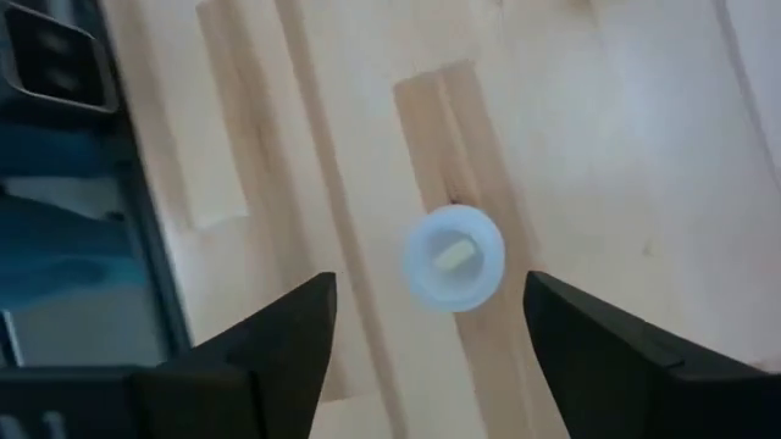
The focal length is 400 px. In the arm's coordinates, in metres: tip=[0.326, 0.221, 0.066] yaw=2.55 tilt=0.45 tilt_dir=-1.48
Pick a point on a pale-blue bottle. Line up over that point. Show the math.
Pale-blue bottle: pixel (454, 257)
Spot straight below the gripper: (442, 282)
Offset right in the picture ≈ 0.003 m
Offset up in the picture ≈ 0.008 m
Picture right, in the arm's axes = (cos(yaw), sin(yaw)) = (cos(2.55), sin(2.55)) = (-0.830, 0.558)
Picture up, in the arm's axes = (-sin(yaw), cos(yaw)) = (-0.558, -0.830)
Move = offset right * picture right + offset up * picture up = 0.003 * (-0.830, 0.558) + 0.008 * (-0.558, -0.830) = (-0.007, -0.005) m
Target = tip + move = (0.326, 0.221) + (-0.007, -0.005) = (0.319, 0.216) m
Distance to move = sqrt((-0.007)^2 + (-0.005)^2) = 0.009 m
Lined up already (within 0.02 m)? 0.009 < 0.02, so yes
